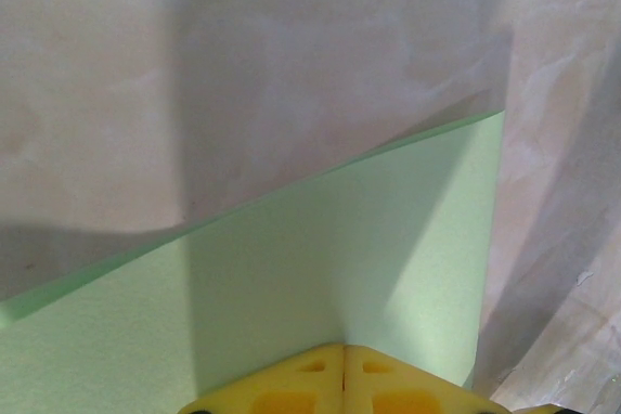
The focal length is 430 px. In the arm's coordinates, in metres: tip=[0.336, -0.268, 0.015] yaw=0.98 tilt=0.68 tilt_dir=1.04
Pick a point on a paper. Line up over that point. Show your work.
Paper: pixel (364, 254)
Spot straight below the gripper: (341, 365)
Gap right in the picture ≈ 0.005 m
Gap up in the picture ≈ 0.027 m
Picture right, in the arm's axes = (cos(yaw), sin(yaw)) = (cos(0.98), sin(0.98)) = (0.557, 0.830)
Picture up, in the arm's axes = (-sin(yaw), cos(yaw)) = (-0.830, 0.557)
Move = gap right × picture right + gap up × picture up = 0.005 × (0.557, 0.830) + 0.027 × (-0.830, 0.557) = (-0.020, 0.019) m
Goal = tip + move = (0.336, -0.268) + (-0.020, 0.019) = (0.316, -0.249) m
Length of the move = √((-0.020)² + 0.019²) = 0.028 m
Lined up to begin with (within 0.02 m)? 0.028 ≥ 0.02, so no
